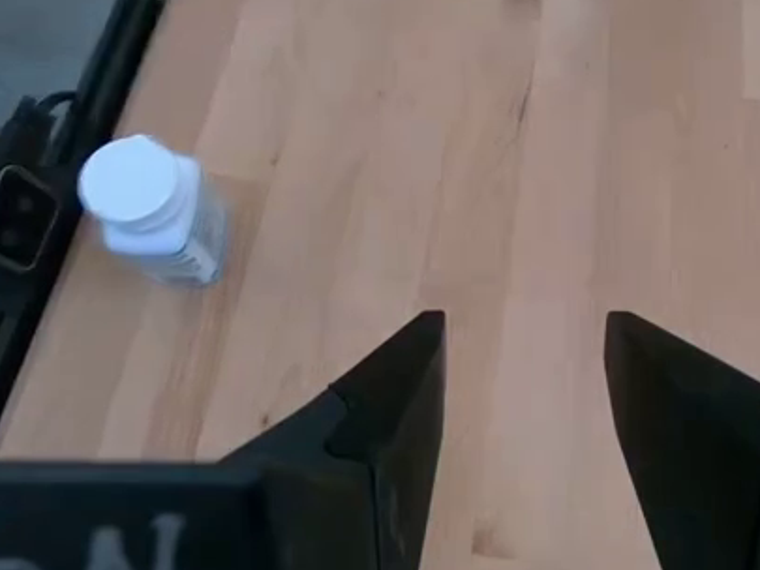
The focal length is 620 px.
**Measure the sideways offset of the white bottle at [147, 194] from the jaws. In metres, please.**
For the white bottle at [147, 194]: 0.146 metres left.

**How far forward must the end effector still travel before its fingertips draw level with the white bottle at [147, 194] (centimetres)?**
15.3 centimetres more.

